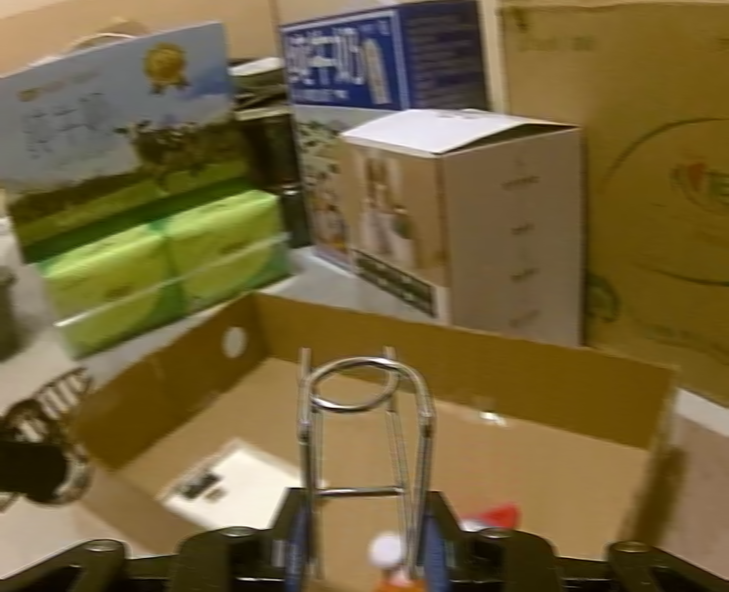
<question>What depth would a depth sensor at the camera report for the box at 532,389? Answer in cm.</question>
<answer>Approx. 39.2 cm</answer>
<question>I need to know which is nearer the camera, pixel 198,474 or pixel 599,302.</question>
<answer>Pixel 198,474</answer>
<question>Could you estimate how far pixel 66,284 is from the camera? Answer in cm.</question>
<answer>Approx. 55.7 cm</answer>
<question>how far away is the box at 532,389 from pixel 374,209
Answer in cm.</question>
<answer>Approx. 17.1 cm</answer>
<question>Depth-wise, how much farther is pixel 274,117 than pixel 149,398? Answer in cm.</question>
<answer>Approx. 28.3 cm</answer>
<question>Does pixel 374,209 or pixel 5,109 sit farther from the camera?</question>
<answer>Pixel 5,109</answer>
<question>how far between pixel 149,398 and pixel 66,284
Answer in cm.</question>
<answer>Approx. 20.3 cm</answer>
